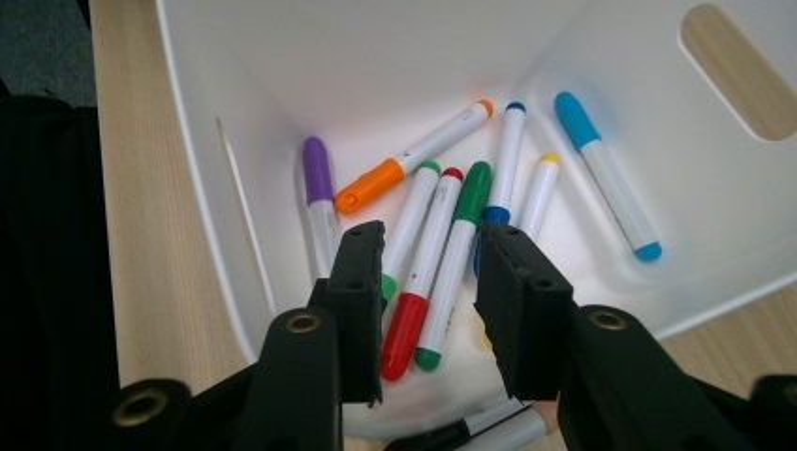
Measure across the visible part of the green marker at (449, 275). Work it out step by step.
Physical size: about 13.4 cm
Endpoints: (423, 369), (483, 161)
Size in the image = sqrt((483 - 423)^2 + (369 - 161)^2) = 216 px
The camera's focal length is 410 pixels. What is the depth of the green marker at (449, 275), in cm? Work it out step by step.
Depth = focal length * physical size / size in the image = 410 * 13.4 / 216 = 25.4 cm
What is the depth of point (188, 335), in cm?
22.8
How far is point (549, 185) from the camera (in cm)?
27.7
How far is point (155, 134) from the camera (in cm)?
27.4
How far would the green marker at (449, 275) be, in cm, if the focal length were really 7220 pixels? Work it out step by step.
Depth = focal length * physical size / size in the image = 7220 * 13.4 / 216 = 447.9 cm
